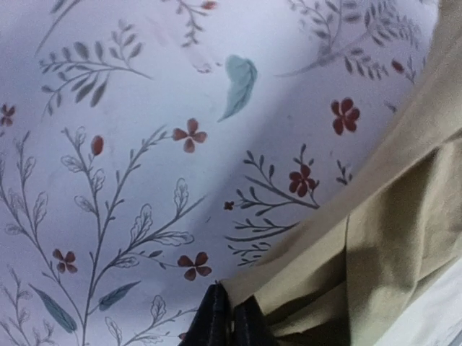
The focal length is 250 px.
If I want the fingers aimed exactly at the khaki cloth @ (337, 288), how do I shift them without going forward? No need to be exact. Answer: Right by 5 centimetres, down by 1 centimetre
